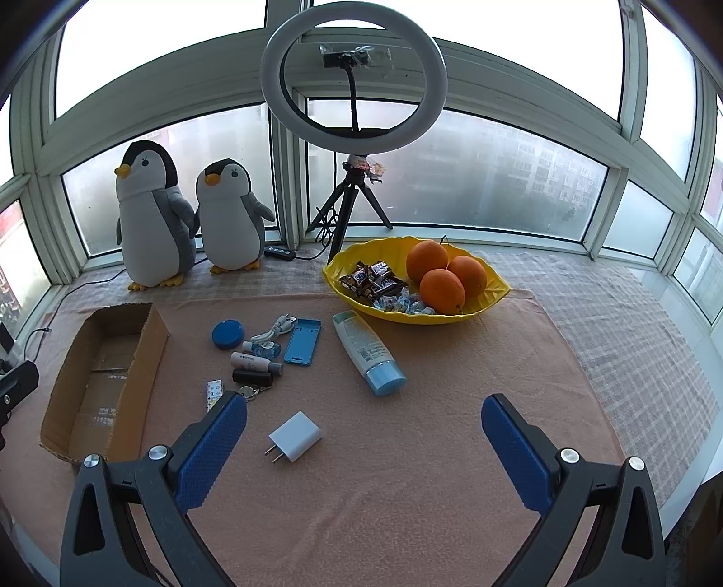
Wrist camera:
Of the blue phone stand at (304,340) and the white charger plug at (295,435), the camera is farther from the blue phone stand.
Of the blue cap at (386,379) and the spot at pixel (269,157), the camera is farther from the spot at pixel (269,157).
Of the spot at pixel (336,427) and the tripod at (349,197), the camera is farther from the tripod at (349,197).
